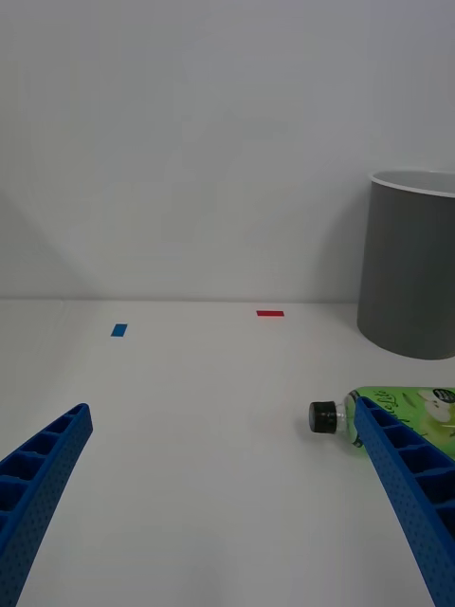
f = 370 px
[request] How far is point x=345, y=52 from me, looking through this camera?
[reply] 49.2 centimetres
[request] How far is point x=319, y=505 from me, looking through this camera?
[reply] 31.9 centimetres
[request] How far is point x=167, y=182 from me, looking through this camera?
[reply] 56.6 centimetres
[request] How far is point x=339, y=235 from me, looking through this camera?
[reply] 61.4 centimetres
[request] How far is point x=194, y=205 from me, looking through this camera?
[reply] 58.3 centimetres
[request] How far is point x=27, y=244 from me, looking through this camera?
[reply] 60.7 centimetres
